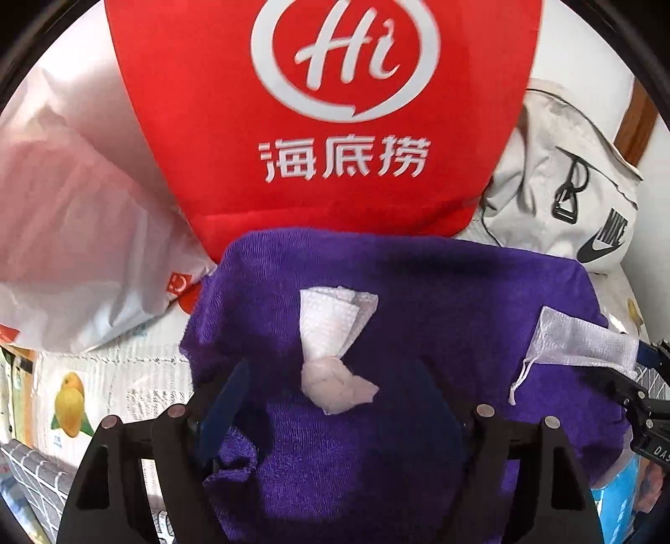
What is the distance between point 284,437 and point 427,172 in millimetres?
184

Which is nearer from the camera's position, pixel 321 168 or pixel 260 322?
pixel 321 168

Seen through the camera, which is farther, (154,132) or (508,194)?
(508,194)

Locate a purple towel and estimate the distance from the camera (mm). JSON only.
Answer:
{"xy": [418, 285], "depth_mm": 184}

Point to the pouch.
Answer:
(577,339)

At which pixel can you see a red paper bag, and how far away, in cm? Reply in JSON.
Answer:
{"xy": [318, 125], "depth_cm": 11.1}

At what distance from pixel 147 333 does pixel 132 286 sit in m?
0.047

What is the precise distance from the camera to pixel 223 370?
9.5 cm

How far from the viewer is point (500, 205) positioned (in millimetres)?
199

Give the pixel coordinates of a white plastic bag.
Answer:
(84, 250)

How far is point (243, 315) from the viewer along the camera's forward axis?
0.517 feet

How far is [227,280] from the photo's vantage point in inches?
6.09

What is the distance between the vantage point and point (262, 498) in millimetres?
111

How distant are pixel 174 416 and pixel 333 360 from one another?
0.093 metres

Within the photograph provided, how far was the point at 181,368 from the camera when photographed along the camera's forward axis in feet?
0.517

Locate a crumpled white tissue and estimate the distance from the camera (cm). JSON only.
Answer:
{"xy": [330, 334], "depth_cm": 15.2}

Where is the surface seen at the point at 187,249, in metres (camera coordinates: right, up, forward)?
(-0.121, 0.035, 0.192)

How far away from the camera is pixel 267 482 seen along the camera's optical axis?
0.383 feet

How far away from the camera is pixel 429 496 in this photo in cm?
11.2

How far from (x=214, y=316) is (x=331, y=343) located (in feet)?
0.232

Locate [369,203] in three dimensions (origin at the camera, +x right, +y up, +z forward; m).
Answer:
(0.026, 0.058, 0.162)

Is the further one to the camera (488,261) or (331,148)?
(488,261)
